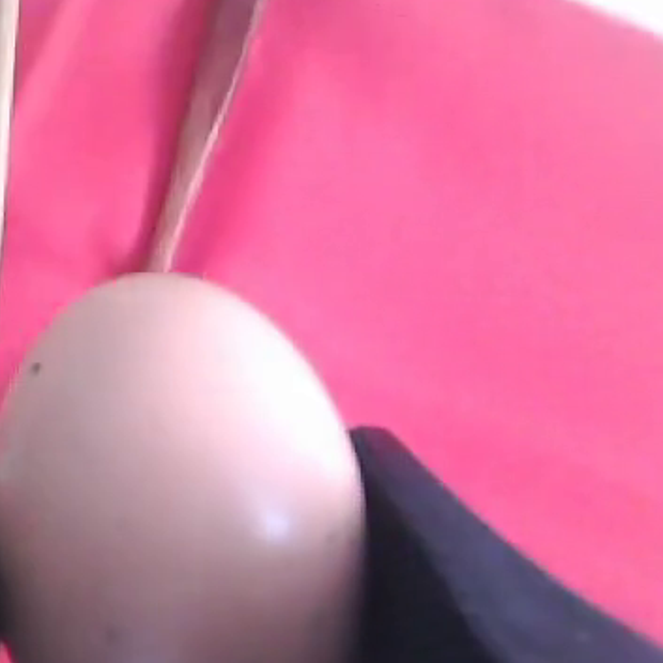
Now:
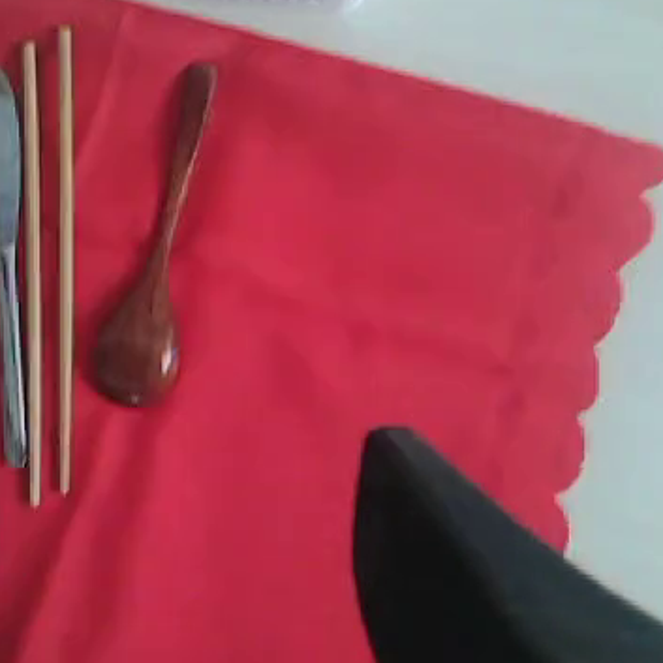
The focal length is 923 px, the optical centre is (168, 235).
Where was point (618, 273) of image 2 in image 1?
out of view
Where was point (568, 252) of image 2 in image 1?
out of view
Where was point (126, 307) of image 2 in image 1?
hidden
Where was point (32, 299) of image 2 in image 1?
out of view
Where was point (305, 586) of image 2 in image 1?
out of view
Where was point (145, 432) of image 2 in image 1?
hidden
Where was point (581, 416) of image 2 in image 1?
out of view
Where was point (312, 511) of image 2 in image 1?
out of view
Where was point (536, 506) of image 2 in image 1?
out of view
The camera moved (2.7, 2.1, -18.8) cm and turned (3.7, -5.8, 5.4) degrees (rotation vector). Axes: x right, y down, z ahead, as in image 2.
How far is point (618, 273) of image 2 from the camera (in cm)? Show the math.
In image 1: out of view, so can't triangulate
Estimated depth ≈ 43.1 cm
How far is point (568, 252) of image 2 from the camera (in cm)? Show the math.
In image 1: out of view, so can't triangulate
Estimated depth ≈ 43.3 cm
